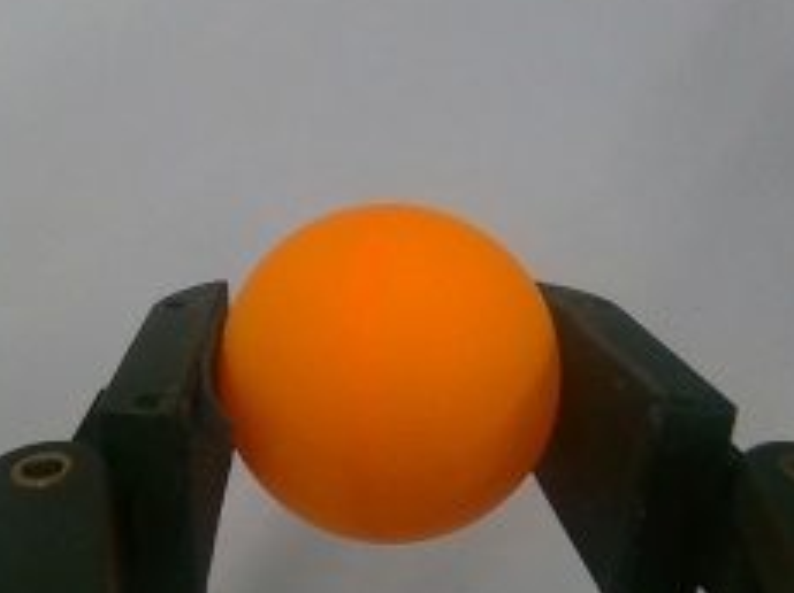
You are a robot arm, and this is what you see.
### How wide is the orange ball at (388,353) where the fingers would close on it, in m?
0.041 m

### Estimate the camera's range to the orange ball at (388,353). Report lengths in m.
0.084 m

